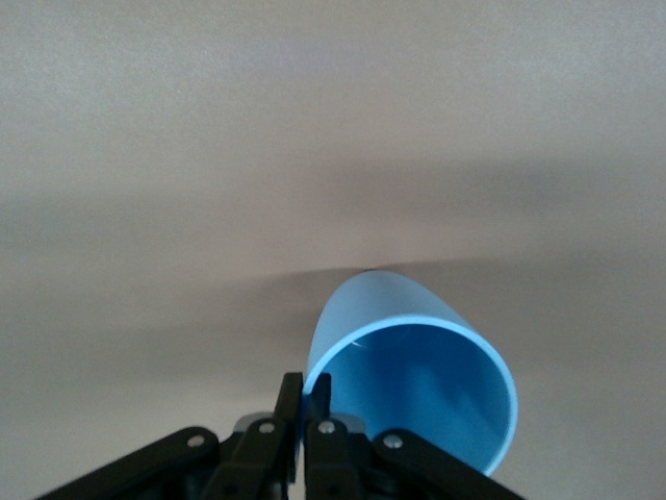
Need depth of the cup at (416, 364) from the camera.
About 221 mm from the camera.
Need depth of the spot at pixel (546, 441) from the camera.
About 283 mm from the camera.
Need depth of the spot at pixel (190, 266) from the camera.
About 231 mm from the camera.
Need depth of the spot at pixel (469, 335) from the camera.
About 131 mm from the camera.
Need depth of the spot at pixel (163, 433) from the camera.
About 268 mm from the camera.
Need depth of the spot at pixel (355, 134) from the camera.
About 212 mm from the camera.
